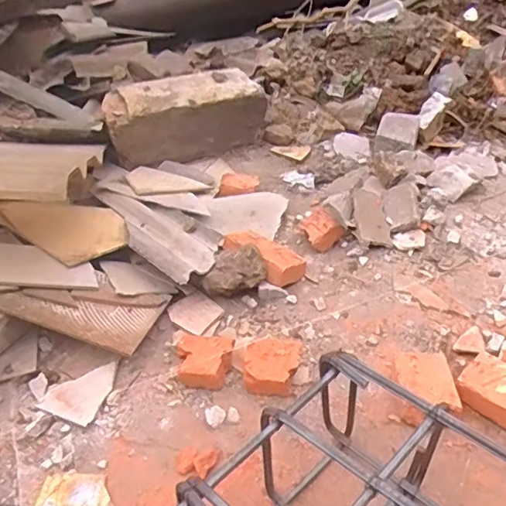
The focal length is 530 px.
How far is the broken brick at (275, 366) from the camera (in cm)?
84.3
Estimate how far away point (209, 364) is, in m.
0.840
